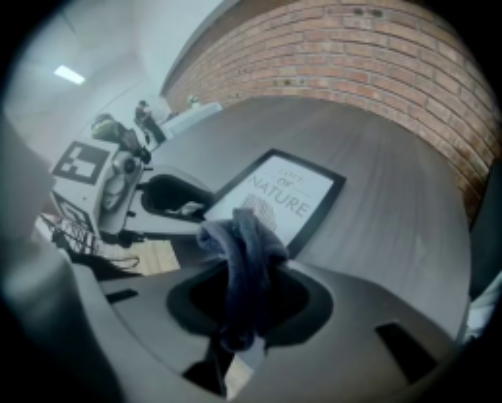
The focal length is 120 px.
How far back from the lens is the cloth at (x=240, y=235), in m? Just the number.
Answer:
0.089
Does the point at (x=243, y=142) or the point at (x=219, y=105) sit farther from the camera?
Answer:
point at (x=219, y=105)
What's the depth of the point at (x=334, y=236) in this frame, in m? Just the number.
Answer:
0.125
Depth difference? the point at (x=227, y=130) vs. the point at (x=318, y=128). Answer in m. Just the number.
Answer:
0.111
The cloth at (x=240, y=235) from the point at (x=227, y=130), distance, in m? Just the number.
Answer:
0.409
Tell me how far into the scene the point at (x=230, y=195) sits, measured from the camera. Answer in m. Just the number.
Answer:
0.194
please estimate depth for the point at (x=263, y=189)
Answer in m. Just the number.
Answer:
0.186
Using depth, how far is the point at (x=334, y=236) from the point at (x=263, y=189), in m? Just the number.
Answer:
0.121
